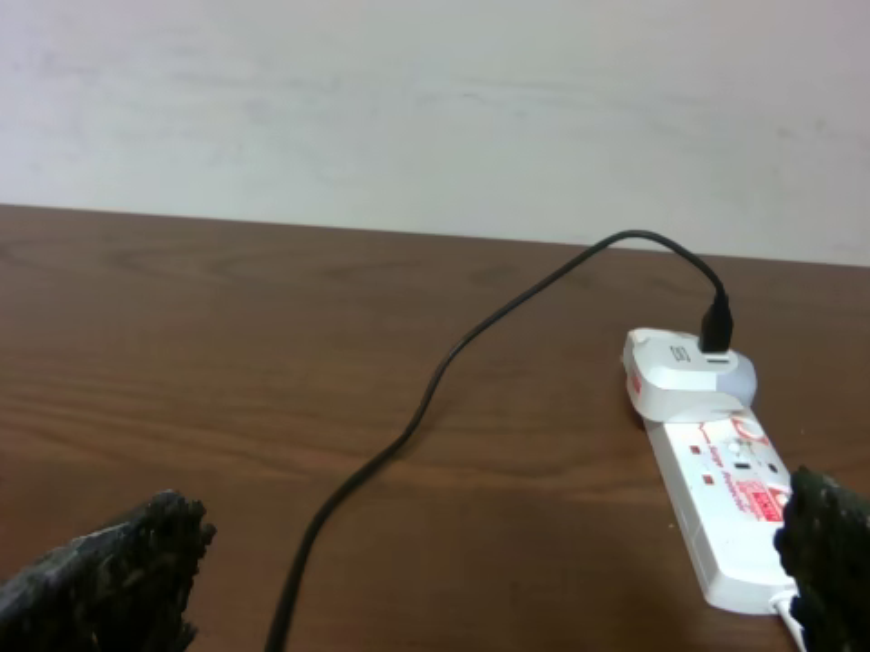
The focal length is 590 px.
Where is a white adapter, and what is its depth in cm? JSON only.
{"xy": [689, 388], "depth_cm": 32.9}
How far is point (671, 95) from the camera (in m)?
0.548
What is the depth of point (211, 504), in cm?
30.4
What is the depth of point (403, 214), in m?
0.617
